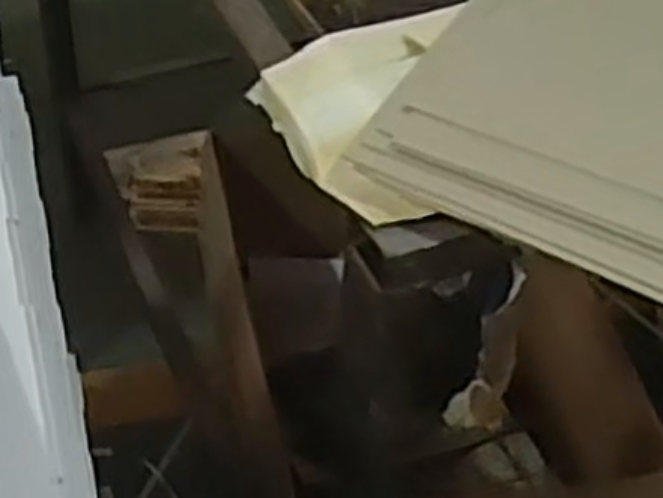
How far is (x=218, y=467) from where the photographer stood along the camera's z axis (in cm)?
141.8

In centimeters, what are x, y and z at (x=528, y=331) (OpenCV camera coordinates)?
(26.5, 11.1, 152.6)

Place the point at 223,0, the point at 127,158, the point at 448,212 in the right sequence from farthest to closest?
the point at 127,158 → the point at 223,0 → the point at 448,212

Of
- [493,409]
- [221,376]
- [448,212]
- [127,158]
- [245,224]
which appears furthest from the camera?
[127,158]

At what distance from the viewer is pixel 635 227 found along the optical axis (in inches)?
24.89

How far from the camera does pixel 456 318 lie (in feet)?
2.257

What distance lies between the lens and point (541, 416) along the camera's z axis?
1.517m

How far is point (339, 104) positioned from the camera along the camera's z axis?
0.703m

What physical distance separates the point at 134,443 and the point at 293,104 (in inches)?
46.05

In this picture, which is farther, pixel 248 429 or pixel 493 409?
pixel 248 429

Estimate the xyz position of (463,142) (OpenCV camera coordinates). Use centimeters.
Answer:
(7.6, -6.2, 64.8)

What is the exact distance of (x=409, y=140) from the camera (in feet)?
2.115

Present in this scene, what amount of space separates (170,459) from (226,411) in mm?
247

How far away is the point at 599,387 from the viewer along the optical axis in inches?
54.97

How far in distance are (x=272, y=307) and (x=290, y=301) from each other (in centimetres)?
3.2

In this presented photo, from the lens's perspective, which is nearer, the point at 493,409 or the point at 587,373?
the point at 493,409

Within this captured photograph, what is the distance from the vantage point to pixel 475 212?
63.1 centimetres

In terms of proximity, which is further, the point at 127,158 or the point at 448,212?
the point at 127,158

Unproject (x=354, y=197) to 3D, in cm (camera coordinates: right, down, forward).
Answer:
(1.3, -3.0, 65.4)

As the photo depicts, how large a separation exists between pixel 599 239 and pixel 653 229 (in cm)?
3.8

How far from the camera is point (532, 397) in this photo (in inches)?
60.50

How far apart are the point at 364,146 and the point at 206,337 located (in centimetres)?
100.7

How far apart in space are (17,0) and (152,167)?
38.7 centimetres
